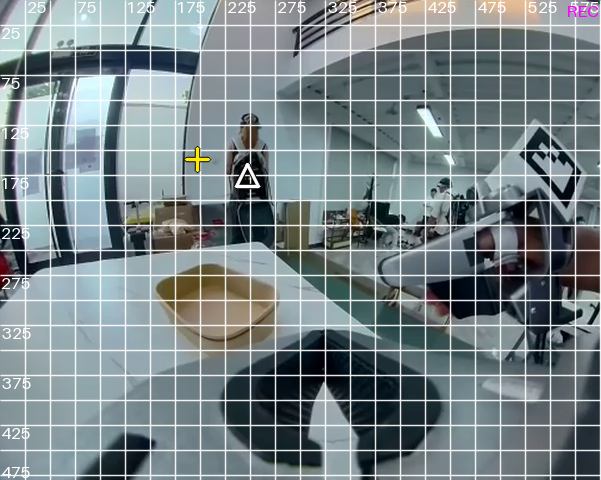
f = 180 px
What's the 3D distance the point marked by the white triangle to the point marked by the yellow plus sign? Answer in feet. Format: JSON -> {"result_ft": 4.0}
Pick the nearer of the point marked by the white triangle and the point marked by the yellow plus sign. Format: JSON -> {"result": "point marked by the white triangle"}
